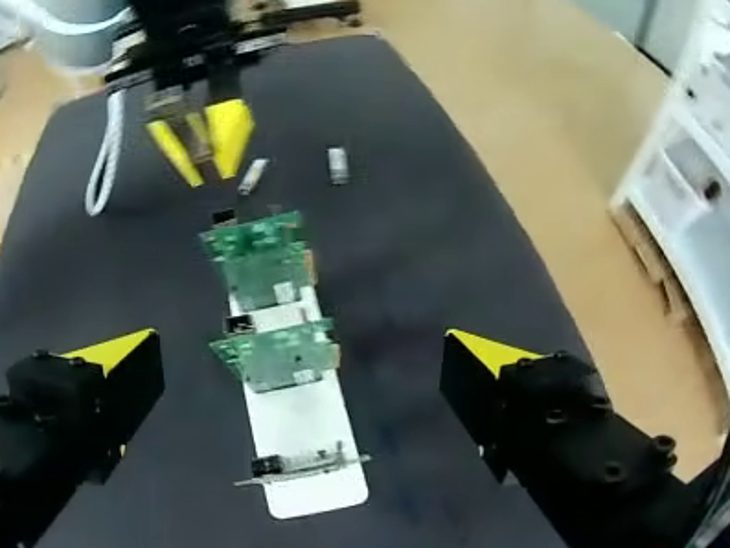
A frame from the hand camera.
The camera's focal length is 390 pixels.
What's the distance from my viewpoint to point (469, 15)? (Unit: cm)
233.9 cm
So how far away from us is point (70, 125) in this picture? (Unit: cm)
49.8 cm
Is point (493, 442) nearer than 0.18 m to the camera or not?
Yes
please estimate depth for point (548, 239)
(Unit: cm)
134.9 cm
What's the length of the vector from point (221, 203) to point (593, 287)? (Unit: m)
1.304 m
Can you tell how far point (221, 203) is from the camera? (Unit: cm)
42.9 cm
